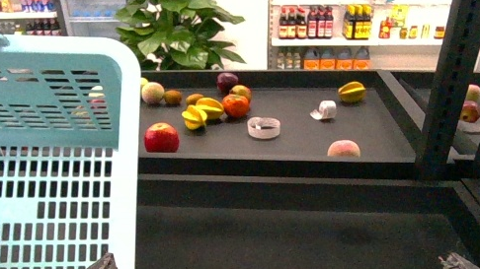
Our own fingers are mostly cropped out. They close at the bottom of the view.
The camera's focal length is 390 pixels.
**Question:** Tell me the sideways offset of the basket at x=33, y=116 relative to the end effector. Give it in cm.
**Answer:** Approximately 24.0 centimetres to the left.

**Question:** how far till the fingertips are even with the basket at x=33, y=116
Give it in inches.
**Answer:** Roughly 13.1 inches ahead of the tips.

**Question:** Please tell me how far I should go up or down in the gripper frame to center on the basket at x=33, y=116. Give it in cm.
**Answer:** It's 9.2 centimetres down.

